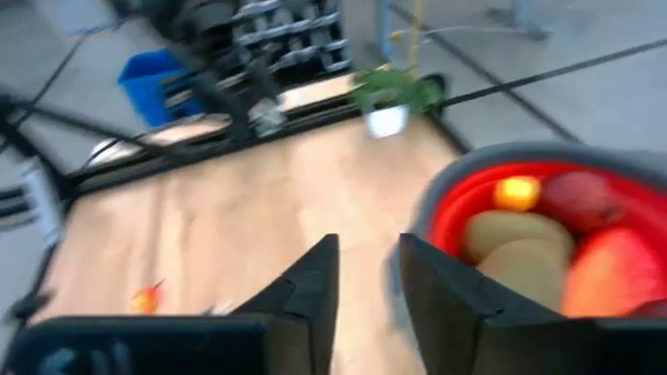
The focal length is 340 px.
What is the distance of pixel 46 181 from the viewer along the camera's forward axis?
24.20 inches

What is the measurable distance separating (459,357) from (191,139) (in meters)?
0.755

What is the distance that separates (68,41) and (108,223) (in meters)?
4.480

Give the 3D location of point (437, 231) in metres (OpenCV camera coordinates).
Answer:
(0.075, 0.031, 0.246)

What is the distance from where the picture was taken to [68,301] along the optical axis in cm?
50.7

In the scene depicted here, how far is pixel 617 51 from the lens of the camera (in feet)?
7.907

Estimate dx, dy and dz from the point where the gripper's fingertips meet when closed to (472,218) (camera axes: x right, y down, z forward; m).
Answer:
(0.098, 0.004, 0.157)

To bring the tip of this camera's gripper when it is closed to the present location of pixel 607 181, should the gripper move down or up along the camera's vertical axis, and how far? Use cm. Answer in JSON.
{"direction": "up", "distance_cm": 2.5}

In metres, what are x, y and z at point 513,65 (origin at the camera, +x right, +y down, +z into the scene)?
(1.322, -0.922, 2.482)

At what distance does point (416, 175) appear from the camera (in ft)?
1.930

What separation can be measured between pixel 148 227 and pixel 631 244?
2.114 ft

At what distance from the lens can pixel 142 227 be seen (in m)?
0.595

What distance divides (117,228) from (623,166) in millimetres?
706

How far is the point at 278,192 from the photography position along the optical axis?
0.607m

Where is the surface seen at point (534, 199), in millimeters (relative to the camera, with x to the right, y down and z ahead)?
(151, 7, 254)

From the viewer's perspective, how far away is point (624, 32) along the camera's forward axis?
8.413ft

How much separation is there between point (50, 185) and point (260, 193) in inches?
15.74

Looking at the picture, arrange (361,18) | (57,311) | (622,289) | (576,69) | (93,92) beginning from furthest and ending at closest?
(361,18) > (93,92) > (576,69) > (57,311) > (622,289)

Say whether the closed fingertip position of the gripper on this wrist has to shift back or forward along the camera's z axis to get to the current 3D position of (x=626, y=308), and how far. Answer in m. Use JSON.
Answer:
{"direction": "forward", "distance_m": 0.092}

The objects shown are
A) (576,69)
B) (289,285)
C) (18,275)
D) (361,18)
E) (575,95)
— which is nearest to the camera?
(289,285)

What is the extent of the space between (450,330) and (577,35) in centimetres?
342.8

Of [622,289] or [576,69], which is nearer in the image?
[622,289]

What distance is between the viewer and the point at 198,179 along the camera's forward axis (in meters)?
0.664

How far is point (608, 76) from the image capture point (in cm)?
221.7

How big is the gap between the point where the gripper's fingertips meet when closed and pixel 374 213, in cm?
43.8

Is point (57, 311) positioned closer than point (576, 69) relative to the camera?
Yes

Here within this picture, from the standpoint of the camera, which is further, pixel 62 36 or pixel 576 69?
pixel 62 36
